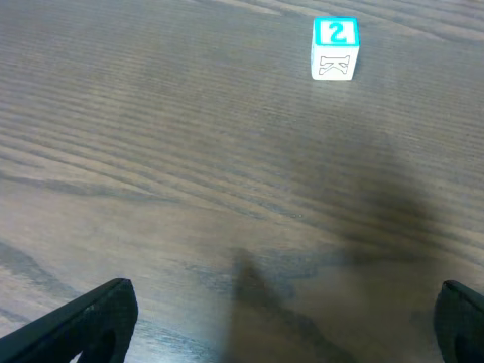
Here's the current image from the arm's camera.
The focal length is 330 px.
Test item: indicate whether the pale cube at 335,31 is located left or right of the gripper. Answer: Right, judging by the image.
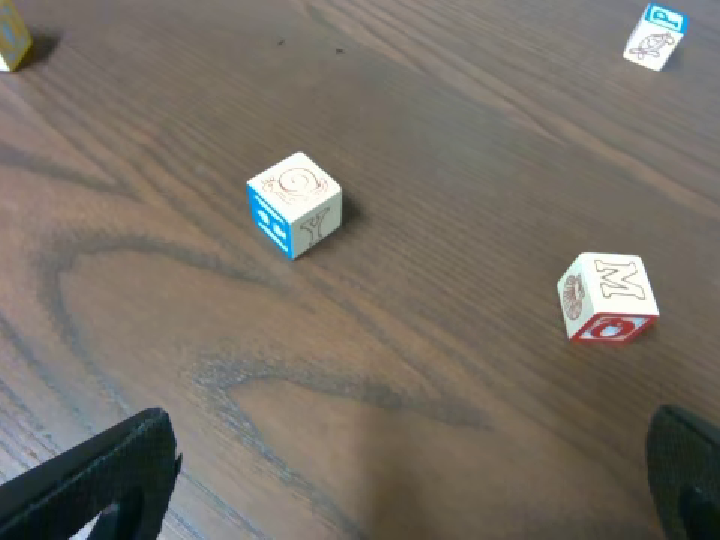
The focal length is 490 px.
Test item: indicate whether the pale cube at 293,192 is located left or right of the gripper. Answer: Left, judging by the image.
